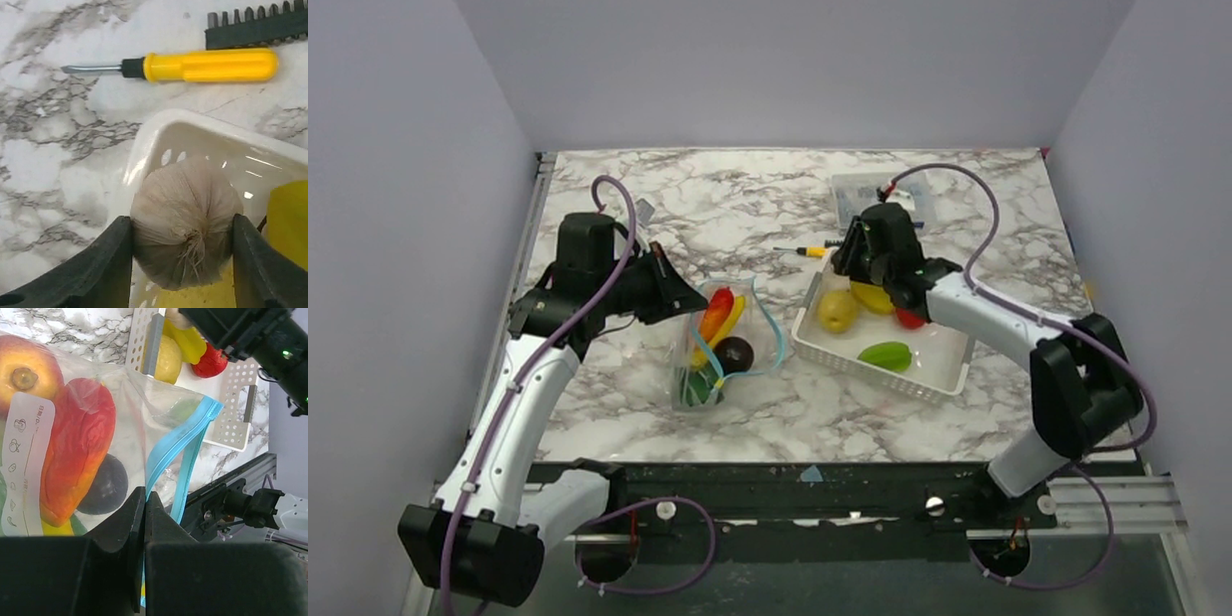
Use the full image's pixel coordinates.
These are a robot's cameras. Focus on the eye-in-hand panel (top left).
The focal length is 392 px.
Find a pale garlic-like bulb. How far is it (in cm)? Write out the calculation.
Position in the image: (183, 233)
Endpoints: (181, 161), (194, 286)
Span in pixels = sqrt((194 - 181)^2 + (286 - 161)^2) = 126 px
Physical span: about 4.5 cm
Depth = focal length * physical span / span in pixels = 392 * 4.5 / 126 = 14.0 cm
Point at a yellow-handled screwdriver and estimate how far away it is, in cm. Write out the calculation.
Position in the image: (209, 66)
Endpoints: (170, 55), (171, 80)
Span in pixels = sqrt((171 - 170)^2 + (80 - 55)^2) = 25 px
Physical span: about 1.6 cm
Depth = focal length * physical span / span in pixels = 392 * 1.6 / 25 = 25.1 cm
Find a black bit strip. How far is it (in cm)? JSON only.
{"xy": [272, 25], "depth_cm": 22.8}
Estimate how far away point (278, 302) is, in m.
0.067
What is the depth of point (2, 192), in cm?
30.4
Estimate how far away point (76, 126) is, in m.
0.281
